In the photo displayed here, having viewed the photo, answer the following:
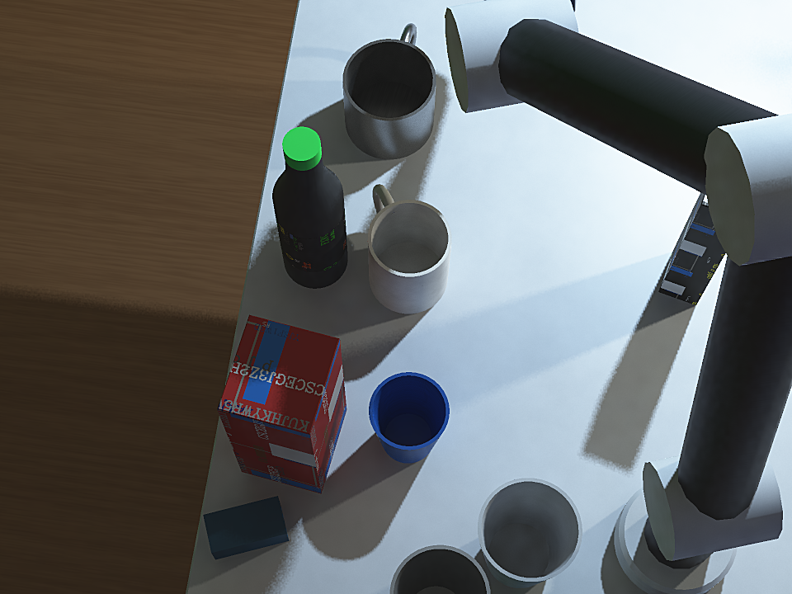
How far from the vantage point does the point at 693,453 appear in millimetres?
987

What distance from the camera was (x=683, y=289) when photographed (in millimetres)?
1280

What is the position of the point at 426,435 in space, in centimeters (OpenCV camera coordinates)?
(2.7, 12.3, 125.0)

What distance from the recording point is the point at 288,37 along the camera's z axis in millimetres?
2438

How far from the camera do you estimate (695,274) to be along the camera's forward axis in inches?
48.88

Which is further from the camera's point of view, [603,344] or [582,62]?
[603,344]

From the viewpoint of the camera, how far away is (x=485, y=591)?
110.3 centimetres

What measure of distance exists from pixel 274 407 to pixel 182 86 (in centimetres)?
143.6

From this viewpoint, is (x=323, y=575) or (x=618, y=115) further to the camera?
(x=323, y=575)

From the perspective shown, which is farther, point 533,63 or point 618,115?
point 533,63

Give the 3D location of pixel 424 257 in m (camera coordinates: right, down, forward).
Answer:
(0.026, -0.036, 1.312)

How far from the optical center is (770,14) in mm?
1414

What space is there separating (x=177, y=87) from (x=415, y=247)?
1.20 metres

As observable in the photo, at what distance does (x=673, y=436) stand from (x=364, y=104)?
0.43 m

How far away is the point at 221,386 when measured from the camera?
2208 mm

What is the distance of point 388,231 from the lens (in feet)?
4.20

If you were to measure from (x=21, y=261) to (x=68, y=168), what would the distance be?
177 millimetres
